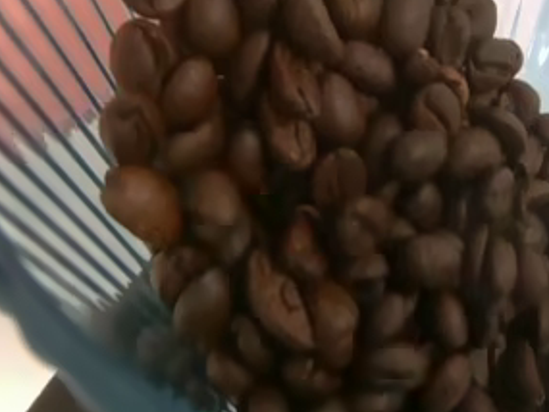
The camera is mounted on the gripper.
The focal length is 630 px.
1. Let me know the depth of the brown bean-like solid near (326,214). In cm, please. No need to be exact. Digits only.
10
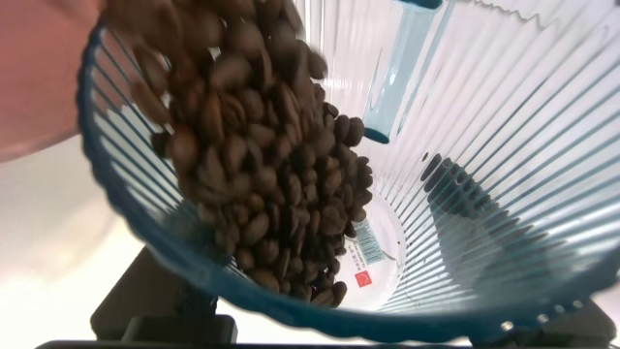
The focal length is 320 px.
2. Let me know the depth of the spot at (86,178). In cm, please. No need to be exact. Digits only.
18
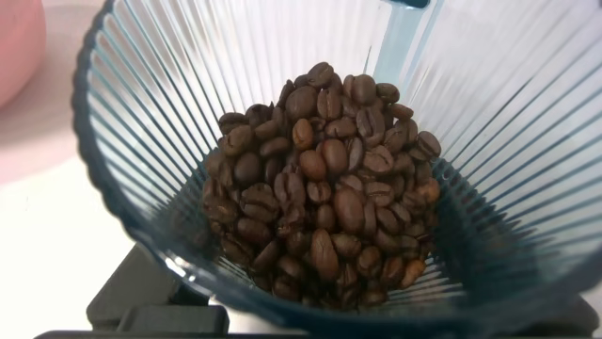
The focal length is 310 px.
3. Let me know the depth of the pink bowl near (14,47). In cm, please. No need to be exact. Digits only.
14
